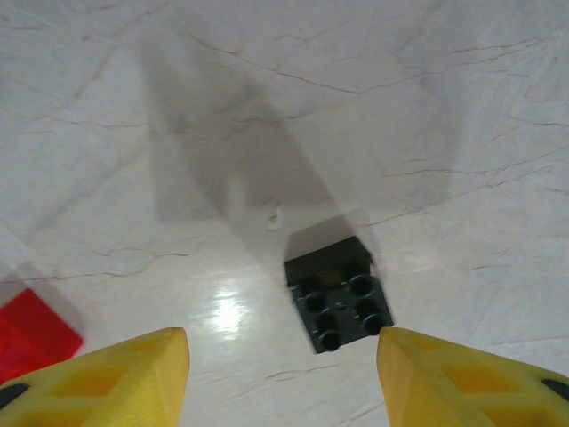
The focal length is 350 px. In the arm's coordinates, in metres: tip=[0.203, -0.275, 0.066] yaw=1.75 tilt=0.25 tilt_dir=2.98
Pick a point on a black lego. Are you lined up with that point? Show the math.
Black lego: pixel (339, 305)
Where the gripper would land: (270, 276)
Offset right in the image ≈ 0.022 m
Offset up in the image ≈ -0.003 m
Image right, in the arm's axes = (cos(yaw), sin(yaw)) = (cos(1.75), sin(1.75)) = (-0.178, 0.984)
Image up, in the arm's axes = (-sin(yaw), cos(yaw)) = (-0.984, -0.178)
Move = offset right × image right + offset up × image up = 0.022 × (-0.178, 0.984) + (-0.003) × (-0.984, -0.178) = (-0.001, 0.022) m
Goal = tip + move = (0.203, -0.275) + (-0.001, 0.022) = (0.202, -0.253) m
Distance to move = √((-0.001)² + 0.022²) = 0.022 m
Lined up (within 0.02 m)? 0.022 ≥ 0.02, so no
